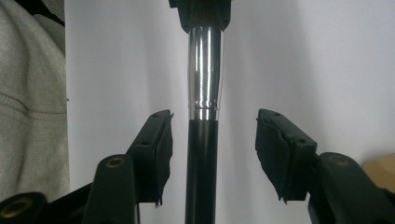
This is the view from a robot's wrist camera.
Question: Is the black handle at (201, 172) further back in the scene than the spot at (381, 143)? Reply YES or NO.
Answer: NO.

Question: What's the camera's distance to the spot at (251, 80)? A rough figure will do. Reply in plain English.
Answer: The spot at (251, 80) has a depth from the camera of 0.21 meters.

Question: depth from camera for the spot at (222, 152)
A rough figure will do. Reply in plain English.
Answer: In this image, the depth of the spot at (222, 152) is roughly 0.20 meters.

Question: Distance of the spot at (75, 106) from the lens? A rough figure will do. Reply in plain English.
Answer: The distance from the camera to the spot at (75, 106) is 0.21 meters.

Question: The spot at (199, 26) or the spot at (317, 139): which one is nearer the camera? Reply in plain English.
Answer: For the spot at (199, 26) versus the spot at (317, 139), closer to the camera is the spot at (199, 26).

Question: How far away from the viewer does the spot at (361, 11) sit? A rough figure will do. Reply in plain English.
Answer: The spot at (361, 11) has a depth from the camera of 0.22 meters.

